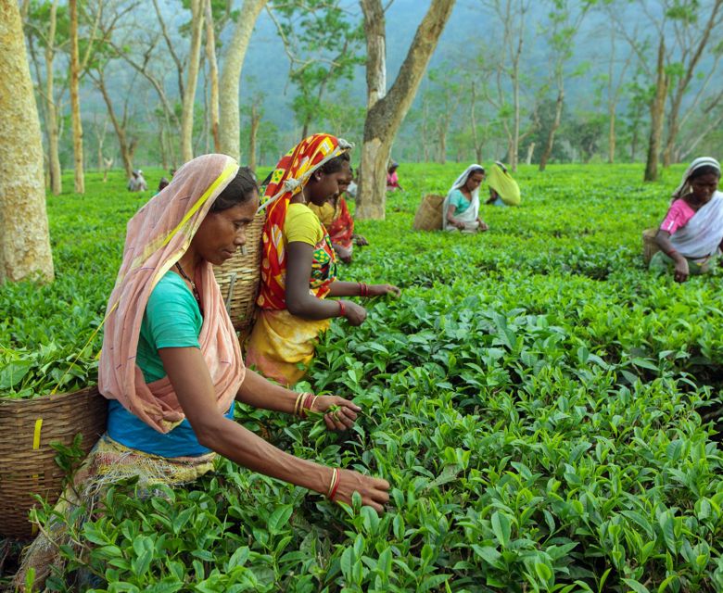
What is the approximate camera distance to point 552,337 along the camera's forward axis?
288 centimetres

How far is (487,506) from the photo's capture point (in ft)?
5.55

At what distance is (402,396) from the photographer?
2.48 metres

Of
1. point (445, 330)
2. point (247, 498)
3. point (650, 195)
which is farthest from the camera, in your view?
point (650, 195)

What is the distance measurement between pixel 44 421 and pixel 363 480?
1.20 m

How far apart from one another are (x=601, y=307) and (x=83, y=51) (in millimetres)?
28498

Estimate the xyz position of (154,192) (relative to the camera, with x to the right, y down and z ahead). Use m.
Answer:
(-7.93, -3.99, 21.44)

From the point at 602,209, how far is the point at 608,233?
304cm

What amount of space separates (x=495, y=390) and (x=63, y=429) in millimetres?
1799

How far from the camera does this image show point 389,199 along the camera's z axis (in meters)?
14.5

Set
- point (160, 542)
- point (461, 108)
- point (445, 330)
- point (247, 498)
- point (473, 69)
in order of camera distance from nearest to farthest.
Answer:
1. point (160, 542)
2. point (247, 498)
3. point (445, 330)
4. point (473, 69)
5. point (461, 108)

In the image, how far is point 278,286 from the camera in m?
2.97

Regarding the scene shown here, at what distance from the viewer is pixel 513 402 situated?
2.51 meters

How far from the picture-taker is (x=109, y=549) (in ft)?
5.12

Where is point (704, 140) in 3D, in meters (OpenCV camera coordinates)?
(28.07, -12.77, 45.78)

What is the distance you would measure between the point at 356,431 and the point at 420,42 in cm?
773

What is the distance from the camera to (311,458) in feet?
7.10

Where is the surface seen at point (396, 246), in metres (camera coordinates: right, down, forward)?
(0.44, -0.64, 7.06)

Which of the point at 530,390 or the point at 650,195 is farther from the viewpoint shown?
the point at 650,195

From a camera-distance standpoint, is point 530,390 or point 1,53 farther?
point 1,53

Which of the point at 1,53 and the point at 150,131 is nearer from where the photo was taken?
the point at 1,53

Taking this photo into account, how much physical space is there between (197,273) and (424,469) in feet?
3.57

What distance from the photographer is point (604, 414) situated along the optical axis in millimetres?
2324
